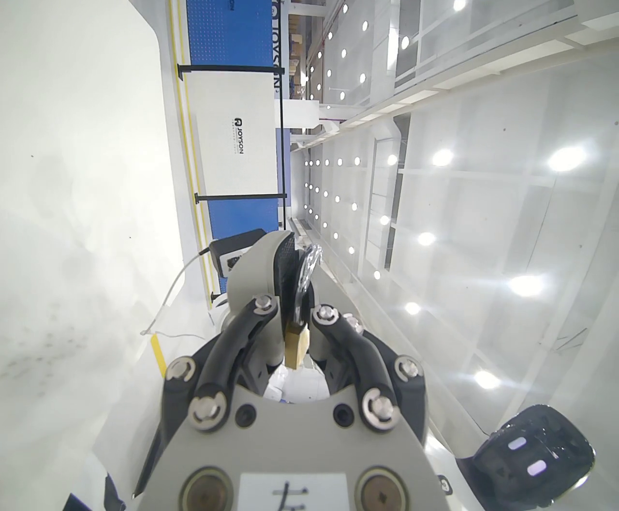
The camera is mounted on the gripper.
[request] Distance from the surface at <367, 24> to the surface at <68, 229>?
[a] 24.4 ft
[b] 8.4 ft
[c] 14.3 ft
[reply] [a] 24.4 ft
[request] Which is at less depth: the surface at <462, 204> or the surface at <367, 24>?
[a] the surface at <462, 204>
[b] the surface at <367, 24>
[reply] [a] the surface at <462, 204>
[request] Which of the surface at <413, 129> or the surface at <68, 229> is the shorter distance from the camera?
[a] the surface at <413, 129>
[b] the surface at <68, 229>
[reply] [b] the surface at <68, 229>
[request] Camera-wise, the surface at <508, 71> or the surface at <346, 412>, which is closer?
[a] the surface at <346, 412>
[b] the surface at <508, 71>
[reply] [a] the surface at <346, 412>
[request] Estimate depth: the surface at <113, 145>.
[a] 1.1 ft
[b] 2.2 ft
[c] 0.8 ft
[d] 1.5 ft
[reply] [a] 1.1 ft
